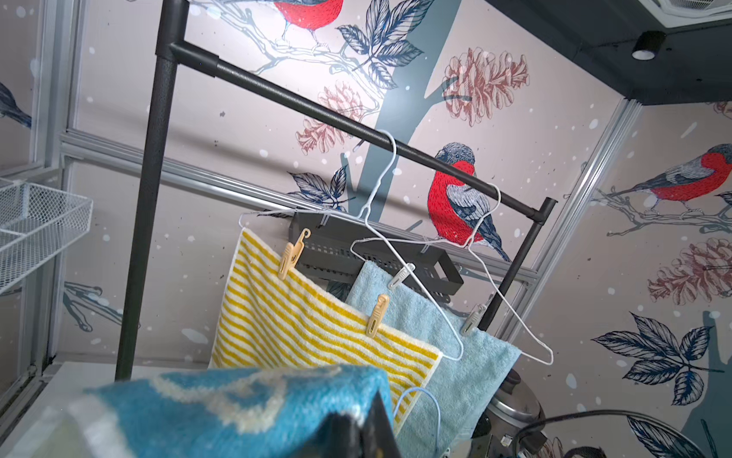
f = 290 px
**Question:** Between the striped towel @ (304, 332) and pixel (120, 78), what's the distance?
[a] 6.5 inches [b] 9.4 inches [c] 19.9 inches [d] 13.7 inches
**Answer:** c

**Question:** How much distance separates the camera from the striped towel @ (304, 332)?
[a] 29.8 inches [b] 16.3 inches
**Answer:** b

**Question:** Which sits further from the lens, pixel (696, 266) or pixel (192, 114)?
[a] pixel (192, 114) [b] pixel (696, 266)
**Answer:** b

